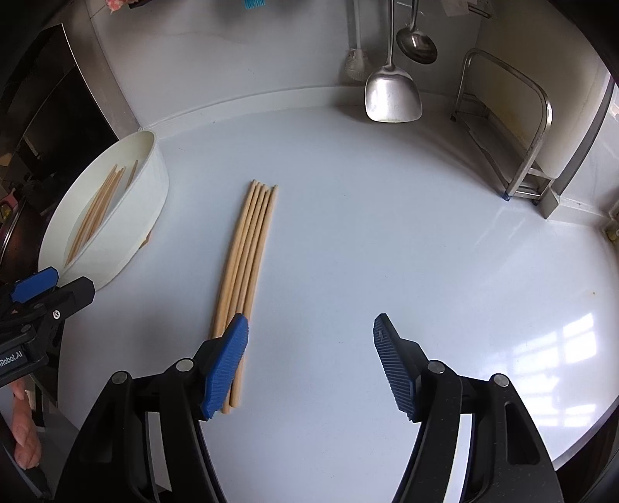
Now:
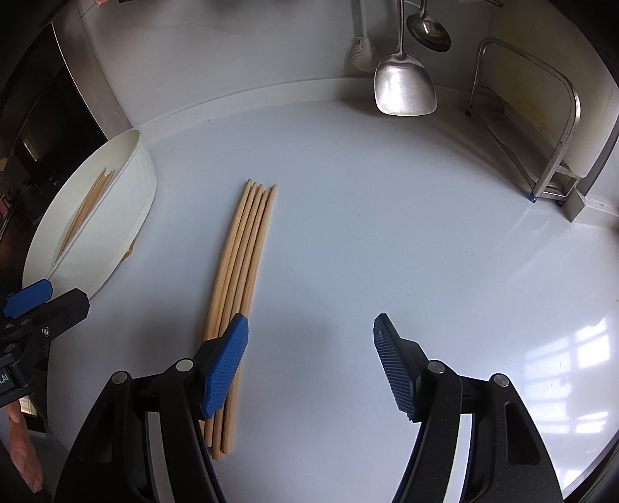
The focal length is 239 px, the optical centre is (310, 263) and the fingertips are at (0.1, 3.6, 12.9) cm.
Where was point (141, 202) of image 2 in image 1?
[156, 197]
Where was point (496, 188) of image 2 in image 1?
[476, 189]
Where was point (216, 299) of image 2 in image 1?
[224, 295]
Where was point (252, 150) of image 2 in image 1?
[256, 152]
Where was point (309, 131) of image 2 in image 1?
[306, 136]
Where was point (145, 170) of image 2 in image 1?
[160, 168]
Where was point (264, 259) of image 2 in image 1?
[265, 258]
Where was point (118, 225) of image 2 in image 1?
[137, 217]
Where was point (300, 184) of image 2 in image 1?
[297, 184]
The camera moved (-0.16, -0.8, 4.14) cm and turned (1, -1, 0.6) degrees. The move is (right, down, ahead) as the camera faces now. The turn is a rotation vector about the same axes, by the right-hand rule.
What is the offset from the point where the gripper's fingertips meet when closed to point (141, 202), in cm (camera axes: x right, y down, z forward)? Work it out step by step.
Match in image 1: (156, 197)
Lens distortion: too large to triangulate
Estimated depth ≈ 21.4 cm
Right of the camera ≈ -19.2 cm
Down from the camera ≈ -6.9 cm
Offset = (right, down, depth) − fingertips = (-19.2, -6.9, 21.4) − (0.1, 3.6, 12.9) = (-19.3, -10.5, 8.5) cm
Between the fingers? no
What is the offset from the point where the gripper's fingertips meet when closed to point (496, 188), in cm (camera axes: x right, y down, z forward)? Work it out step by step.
Match in image 1: (476, 189)
Lens distortion: too large to triangulate
Estimated depth ≈ 20.2 cm
Right of the camera ≈ 21.4 cm
Down from the camera ≈ -8.7 cm
Offset = (right, down, depth) − fingertips = (21.4, -8.7, 20.2) − (0.1, 3.6, 12.9) = (21.3, -12.3, 7.3) cm
Between the fingers? no
